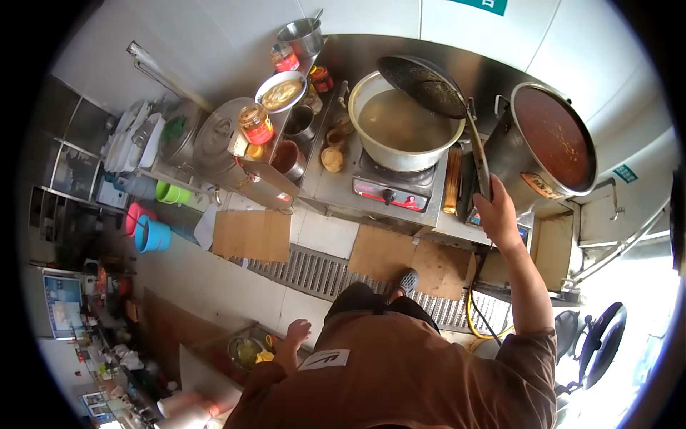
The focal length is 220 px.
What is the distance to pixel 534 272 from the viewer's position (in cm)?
27.1

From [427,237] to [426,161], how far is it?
28.52 inches

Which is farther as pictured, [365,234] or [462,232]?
[365,234]

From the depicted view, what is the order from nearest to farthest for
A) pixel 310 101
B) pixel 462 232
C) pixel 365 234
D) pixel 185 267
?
pixel 310 101 → pixel 462 232 → pixel 365 234 → pixel 185 267

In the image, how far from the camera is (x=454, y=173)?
0.85m

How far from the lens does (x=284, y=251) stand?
147.6 cm

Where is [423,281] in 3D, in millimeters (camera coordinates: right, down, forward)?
(452, 379, 1278)

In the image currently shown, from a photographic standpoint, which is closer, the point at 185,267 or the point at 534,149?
the point at 534,149

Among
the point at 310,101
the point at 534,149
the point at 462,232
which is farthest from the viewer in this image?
the point at 462,232

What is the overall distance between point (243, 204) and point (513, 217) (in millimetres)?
1700

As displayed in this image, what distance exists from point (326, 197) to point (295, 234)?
0.67 metres

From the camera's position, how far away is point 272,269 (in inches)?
58.21

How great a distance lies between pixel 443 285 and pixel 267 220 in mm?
1264

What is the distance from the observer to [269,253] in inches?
58.56

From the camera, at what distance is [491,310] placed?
1132 millimetres

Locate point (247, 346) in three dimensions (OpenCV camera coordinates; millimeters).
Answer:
(-680, 840, 1181)

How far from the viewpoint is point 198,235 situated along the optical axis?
1.62 meters

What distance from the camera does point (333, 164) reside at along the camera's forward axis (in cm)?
82.0

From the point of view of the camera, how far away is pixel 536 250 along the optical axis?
114.8 centimetres

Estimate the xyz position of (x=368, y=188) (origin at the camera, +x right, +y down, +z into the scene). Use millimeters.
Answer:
(64, -113, 774)

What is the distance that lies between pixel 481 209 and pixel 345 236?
1.11m

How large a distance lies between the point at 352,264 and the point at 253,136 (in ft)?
3.45
